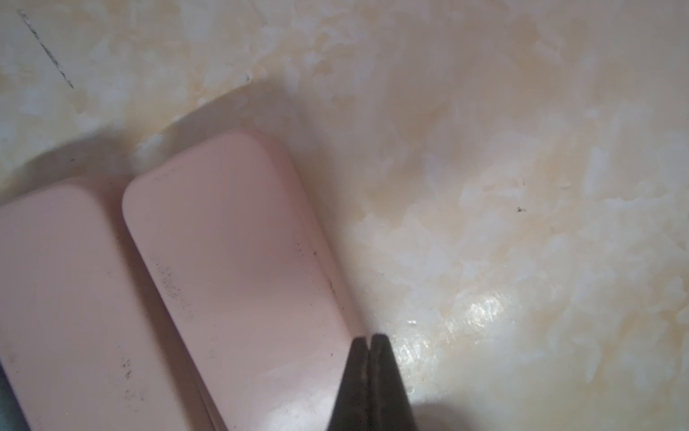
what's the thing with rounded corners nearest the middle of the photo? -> it's a pink, flat, block-like object that looks like a case.
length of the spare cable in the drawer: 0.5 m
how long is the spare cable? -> 0.5 m
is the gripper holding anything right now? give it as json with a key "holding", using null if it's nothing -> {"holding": null}
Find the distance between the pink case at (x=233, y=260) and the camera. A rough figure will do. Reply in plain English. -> The depth of the pink case at (x=233, y=260) is 14 cm.
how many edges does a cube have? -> 12 edges
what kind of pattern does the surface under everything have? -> it has a cream and tan marbled pattern.
